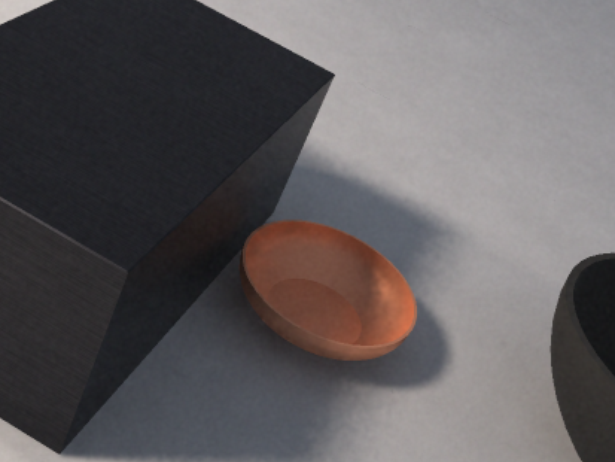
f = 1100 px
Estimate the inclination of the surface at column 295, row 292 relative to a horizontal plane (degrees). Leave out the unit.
0

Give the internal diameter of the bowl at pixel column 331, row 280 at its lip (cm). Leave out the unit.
10.2

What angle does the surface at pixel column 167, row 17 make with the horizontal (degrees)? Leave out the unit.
0

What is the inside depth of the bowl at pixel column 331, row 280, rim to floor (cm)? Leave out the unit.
2.5

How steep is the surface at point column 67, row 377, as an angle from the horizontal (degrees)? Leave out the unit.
90

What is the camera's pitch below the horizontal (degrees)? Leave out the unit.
33

